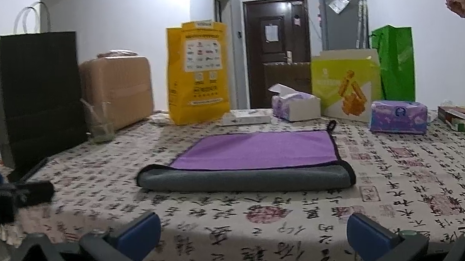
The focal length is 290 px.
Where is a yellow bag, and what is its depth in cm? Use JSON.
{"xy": [196, 73], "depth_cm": 78.8}
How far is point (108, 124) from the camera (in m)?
0.695
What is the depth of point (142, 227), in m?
0.109
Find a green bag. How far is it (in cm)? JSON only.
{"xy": [395, 62], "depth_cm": 69.3}
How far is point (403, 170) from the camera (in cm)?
38.3
